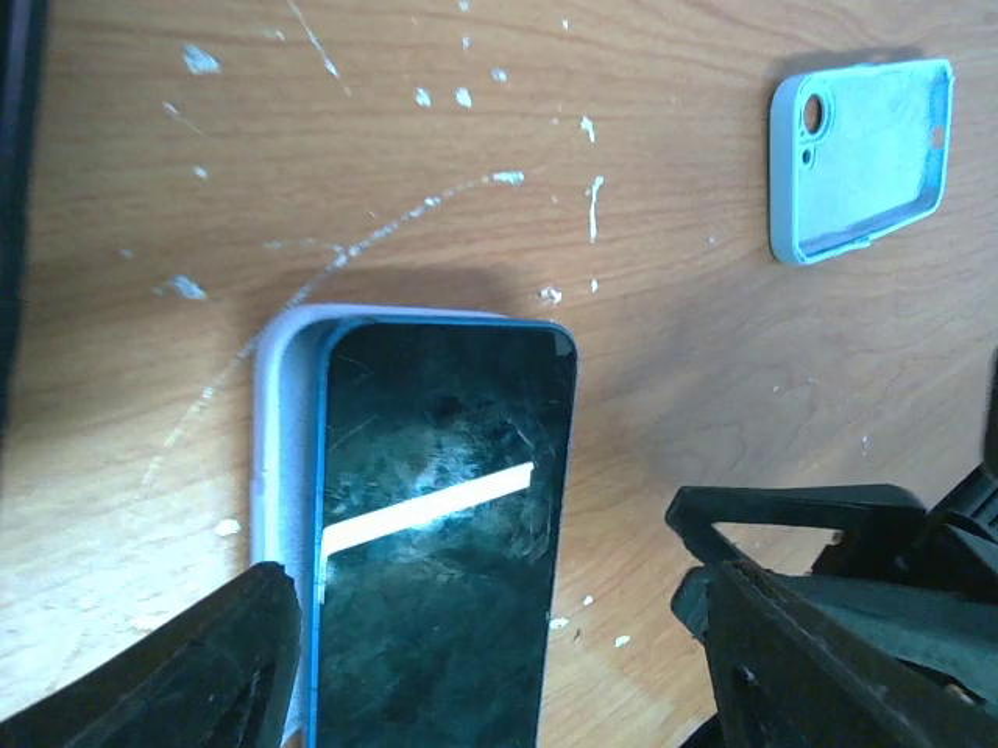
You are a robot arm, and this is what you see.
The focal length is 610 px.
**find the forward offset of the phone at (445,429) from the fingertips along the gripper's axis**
5.9 cm.

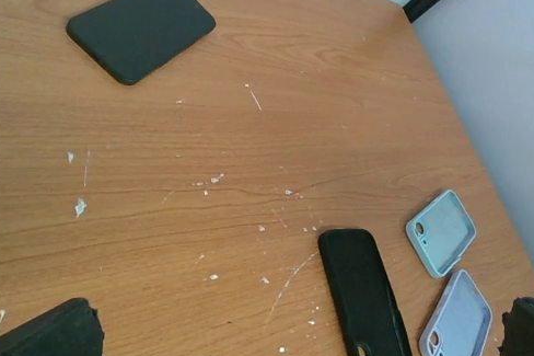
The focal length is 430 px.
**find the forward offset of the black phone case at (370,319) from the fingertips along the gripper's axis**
24.0 cm.

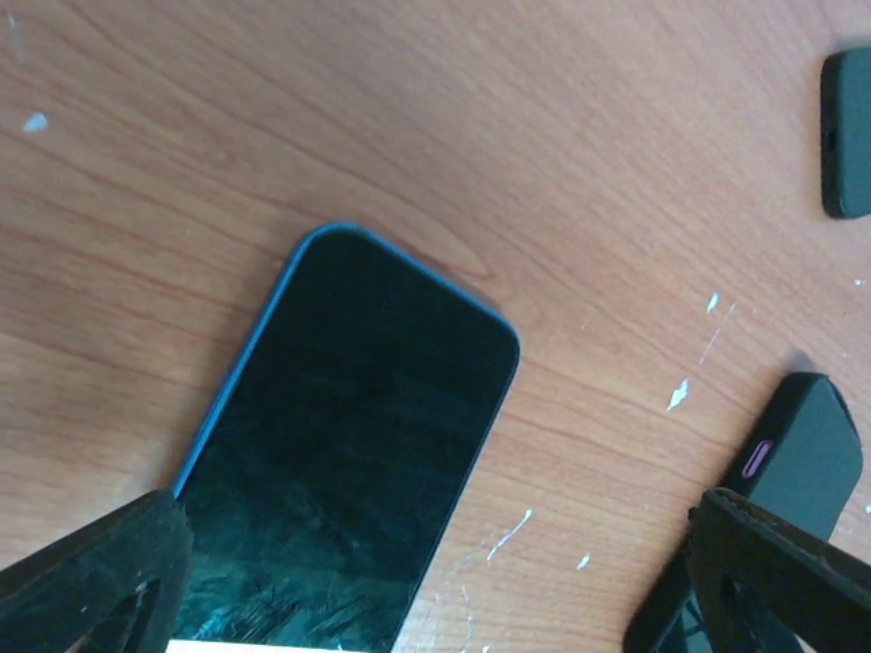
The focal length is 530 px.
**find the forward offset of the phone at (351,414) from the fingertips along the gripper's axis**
3.8 cm.

